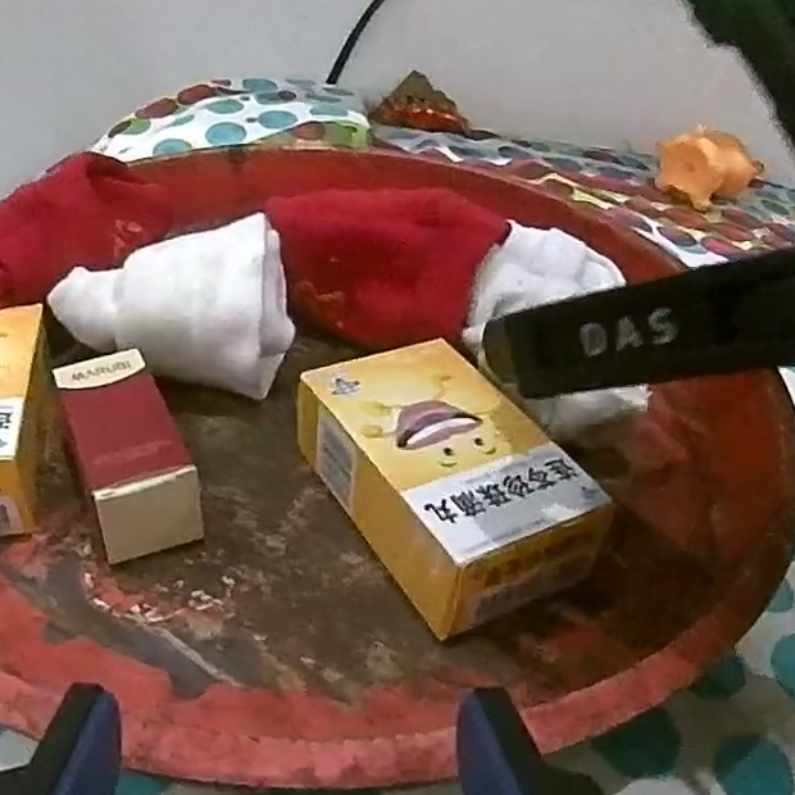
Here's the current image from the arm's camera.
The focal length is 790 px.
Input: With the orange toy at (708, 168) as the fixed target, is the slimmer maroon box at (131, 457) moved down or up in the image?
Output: up
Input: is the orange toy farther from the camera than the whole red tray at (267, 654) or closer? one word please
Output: farther
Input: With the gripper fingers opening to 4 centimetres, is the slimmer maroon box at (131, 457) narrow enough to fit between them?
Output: yes
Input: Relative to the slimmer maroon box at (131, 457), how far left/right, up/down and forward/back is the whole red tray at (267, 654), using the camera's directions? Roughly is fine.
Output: 4 centimetres to the right, 5 centimetres down, 1 centimetre back
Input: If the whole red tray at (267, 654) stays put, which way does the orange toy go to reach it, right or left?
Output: left
